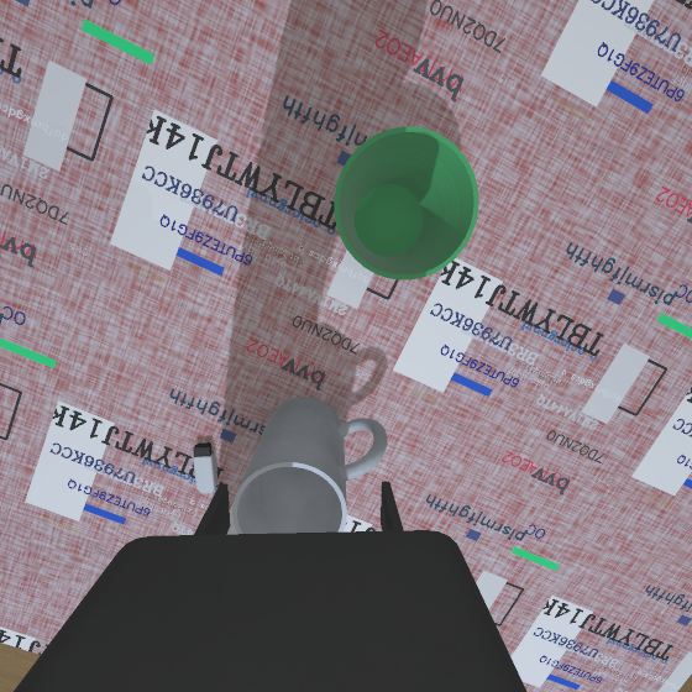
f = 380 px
Question: i need the depth for the mug at pixel (297, 489)
Report lengths in meters. Digits only.
Answer: 0.317

Question: Which is at less depth: the cup at pixel (405, 203) or point (531, 608)?
Answer: cup at pixel (405, 203)

Question: Estimate how far from the lens point (650, 386) is. Report lengths in meters. Digits only.
Answer: 0.347

Question: Report the depth value at point (142, 213). Report lengths in meters. Digits only.
Answer: 0.305

Question: Does point (363, 227) appear closer to the camera than point (434, 151) in this picture? Write 1 for yes and 0 for no.
Answer: 0

Question: Does the gap between the lens and the plug at pixel (204, 467) exceed 0.8 m? Write 1 for yes and 0 for no.
Answer: 0

Question: Estimate the camera's range to point (1, 136). Report lengths in meters. Digits only.
Answer: 0.291

